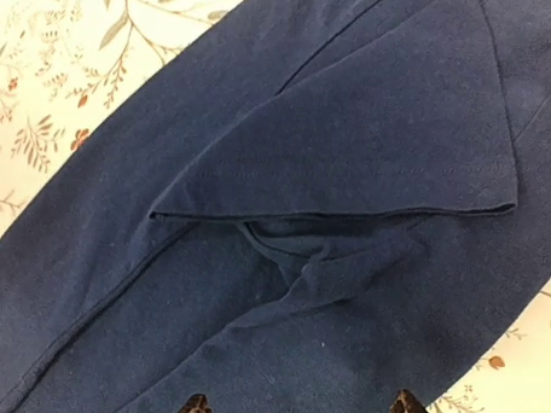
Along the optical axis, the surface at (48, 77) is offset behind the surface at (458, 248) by 0.125 m.
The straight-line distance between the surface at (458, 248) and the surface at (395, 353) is 0.051 m.
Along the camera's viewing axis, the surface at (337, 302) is 0.167 m out.
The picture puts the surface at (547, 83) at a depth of 0.165 m.
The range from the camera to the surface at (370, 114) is 0.179 m.
